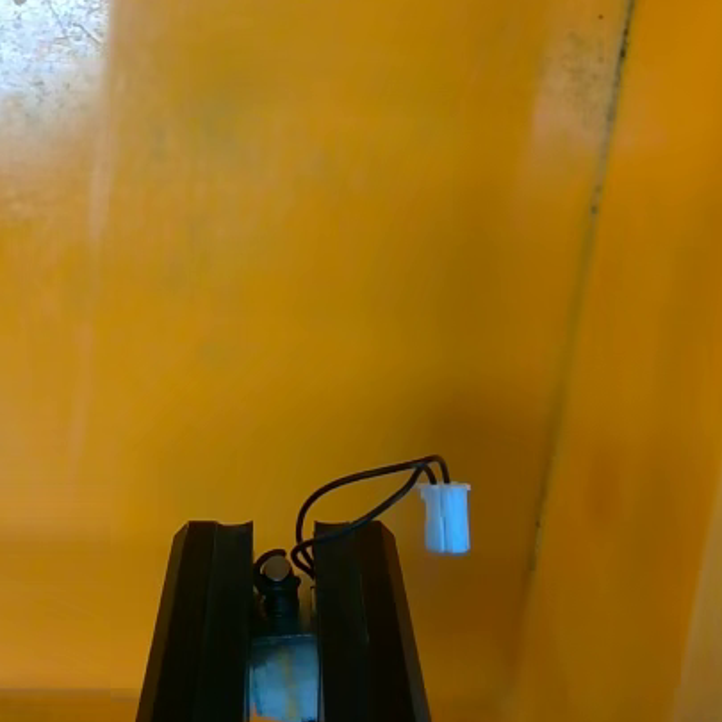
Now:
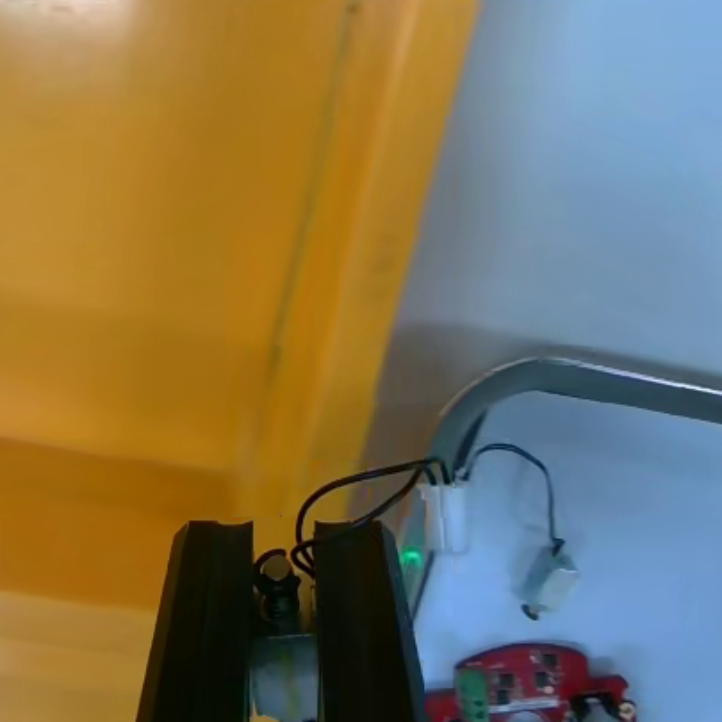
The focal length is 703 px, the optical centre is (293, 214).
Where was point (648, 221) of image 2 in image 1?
out of view
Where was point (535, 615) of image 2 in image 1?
out of view
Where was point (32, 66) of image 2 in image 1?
[275, 299]
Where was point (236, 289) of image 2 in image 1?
[488, 502]
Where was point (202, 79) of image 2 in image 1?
[449, 293]
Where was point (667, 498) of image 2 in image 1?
out of view
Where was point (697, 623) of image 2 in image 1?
out of view
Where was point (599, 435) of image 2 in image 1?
out of view
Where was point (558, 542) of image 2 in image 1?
out of view
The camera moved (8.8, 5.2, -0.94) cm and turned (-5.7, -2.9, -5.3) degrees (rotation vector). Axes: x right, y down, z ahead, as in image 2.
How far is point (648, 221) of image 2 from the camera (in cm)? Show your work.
In image 1: out of view, so can't triangulate
Depth by eye ≈ 24.8 cm
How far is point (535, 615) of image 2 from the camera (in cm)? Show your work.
In image 1: out of view, so can't triangulate
Depth by eye ≈ 27.2 cm
